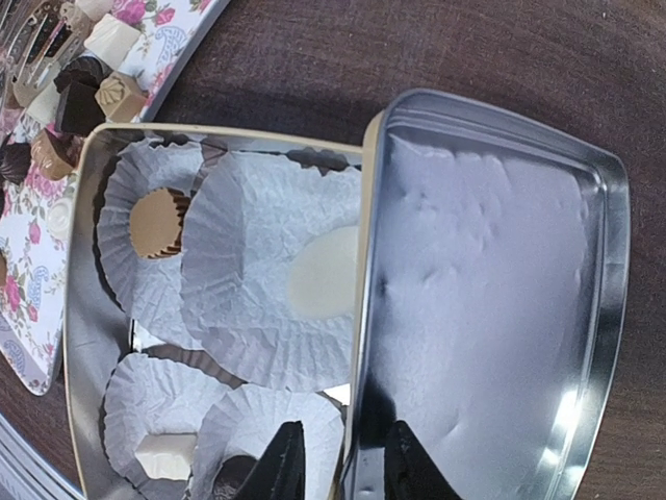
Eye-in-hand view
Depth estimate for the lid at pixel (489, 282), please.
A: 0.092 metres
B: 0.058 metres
A: 0.092 metres
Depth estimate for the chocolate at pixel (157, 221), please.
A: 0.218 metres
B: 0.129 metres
B: 0.129 metres
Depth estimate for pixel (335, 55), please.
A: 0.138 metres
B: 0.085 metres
A: 0.138 metres
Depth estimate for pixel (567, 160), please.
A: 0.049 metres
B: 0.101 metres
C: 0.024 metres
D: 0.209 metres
B: 0.101 metres
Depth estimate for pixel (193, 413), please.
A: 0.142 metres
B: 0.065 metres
A: 0.142 metres
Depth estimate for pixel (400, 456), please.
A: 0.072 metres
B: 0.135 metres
A: 0.072 metres
